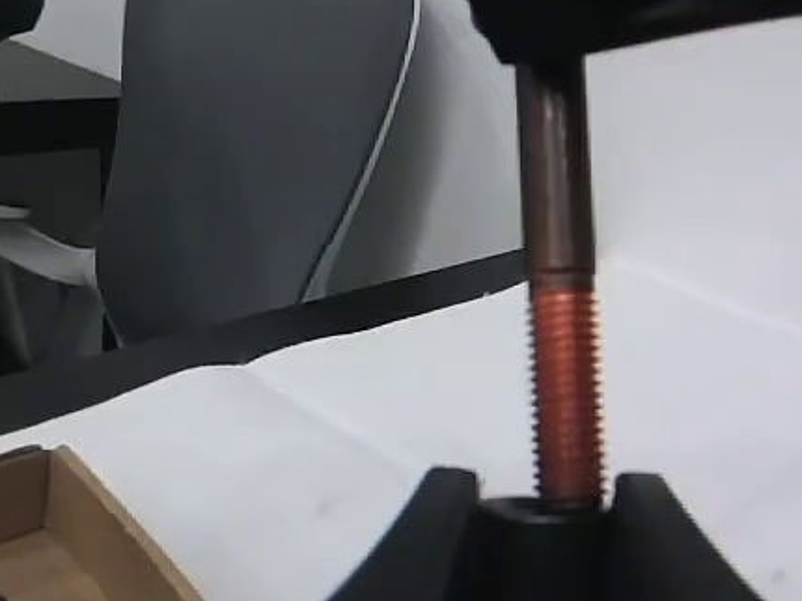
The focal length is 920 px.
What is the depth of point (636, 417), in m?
0.586
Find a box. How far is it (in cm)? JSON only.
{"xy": [32, 531], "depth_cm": 41.4}
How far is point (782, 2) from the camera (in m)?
0.101
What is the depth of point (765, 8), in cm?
10.2
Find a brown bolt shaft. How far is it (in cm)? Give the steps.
Location: (554, 127)
Edges: (549, 64), (574, 505)
Size in the image = sqrt((574 - 549)^2 + (505 - 64)^2) = 442 px
Real size ≈ 5.3 cm
Depth = focal length * real size / size in the image = 920 * 5.3 / 442 = 11.0 cm
